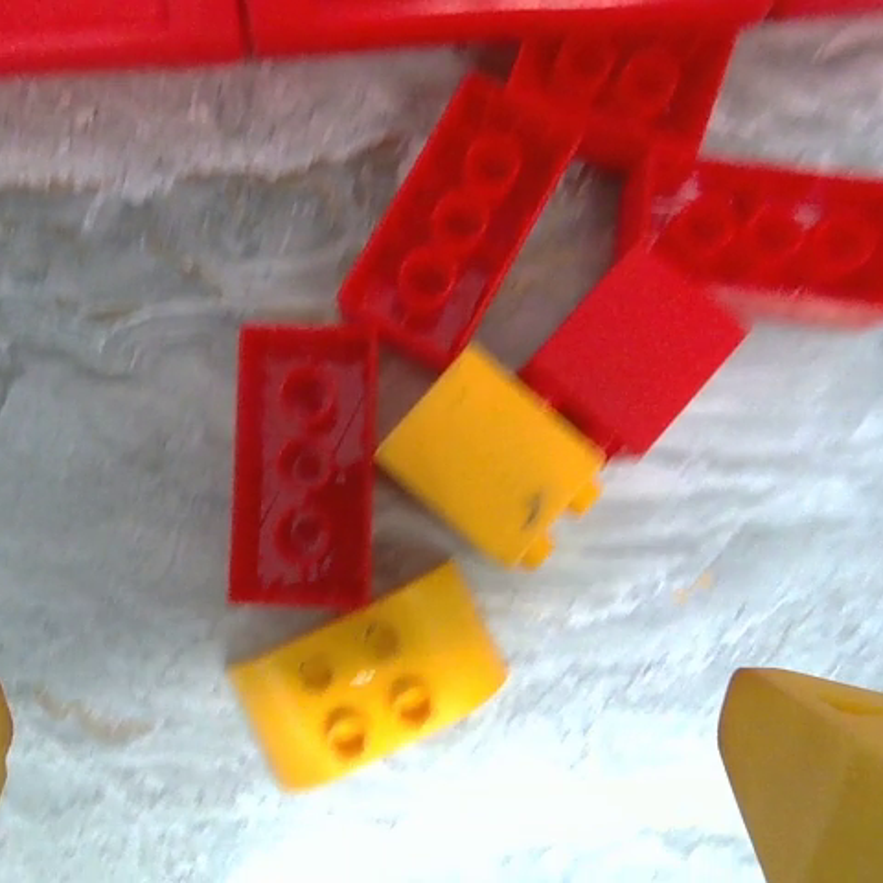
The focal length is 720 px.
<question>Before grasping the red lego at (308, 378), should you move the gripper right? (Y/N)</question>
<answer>N</answer>
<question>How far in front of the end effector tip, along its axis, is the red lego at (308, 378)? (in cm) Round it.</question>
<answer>9</answer>
